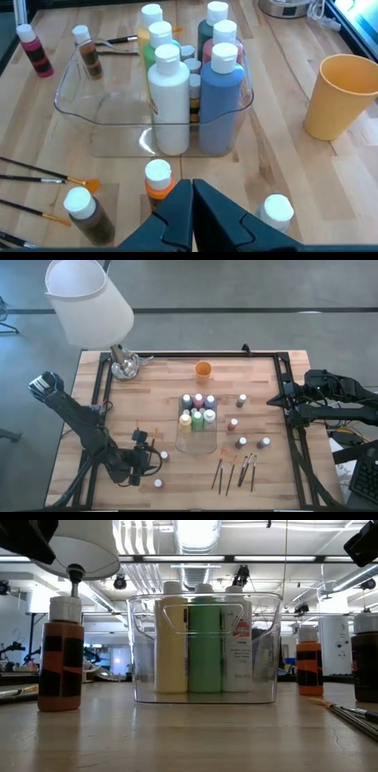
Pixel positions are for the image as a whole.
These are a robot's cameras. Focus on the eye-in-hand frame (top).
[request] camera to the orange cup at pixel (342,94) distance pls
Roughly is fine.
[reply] roughly 33 cm
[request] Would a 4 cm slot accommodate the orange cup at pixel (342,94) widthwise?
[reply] no
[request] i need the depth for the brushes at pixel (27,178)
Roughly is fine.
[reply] roughly 40 cm
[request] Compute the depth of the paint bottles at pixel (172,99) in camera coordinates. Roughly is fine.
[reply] roughly 31 cm
